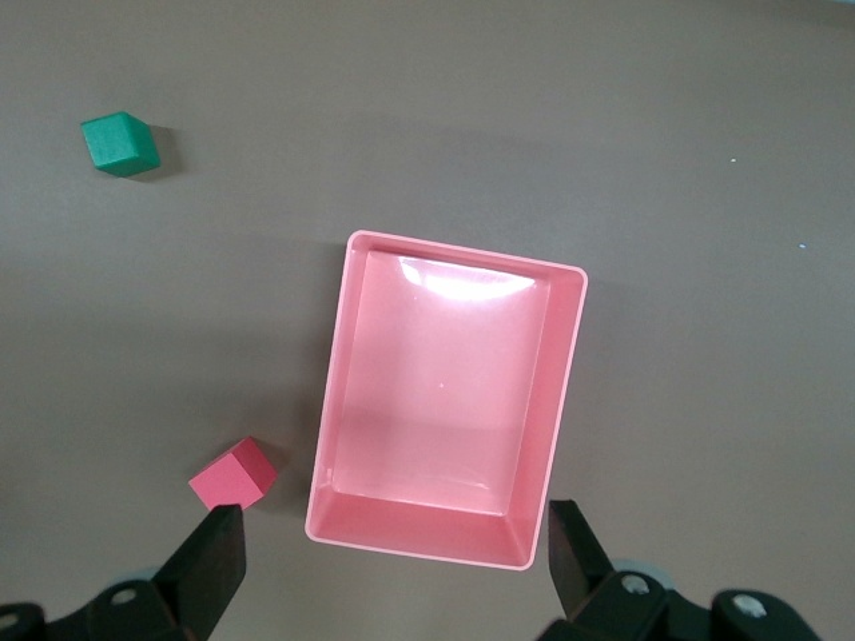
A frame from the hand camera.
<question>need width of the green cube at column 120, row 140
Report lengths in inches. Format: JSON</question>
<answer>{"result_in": 2.5}</answer>
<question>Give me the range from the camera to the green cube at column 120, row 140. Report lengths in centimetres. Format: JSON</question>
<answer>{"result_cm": 53.9}</answer>
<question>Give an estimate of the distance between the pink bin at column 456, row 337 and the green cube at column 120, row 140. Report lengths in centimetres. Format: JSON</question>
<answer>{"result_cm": 41.9}</answer>
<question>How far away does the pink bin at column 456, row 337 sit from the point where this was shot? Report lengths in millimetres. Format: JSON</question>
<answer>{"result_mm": 611}</answer>
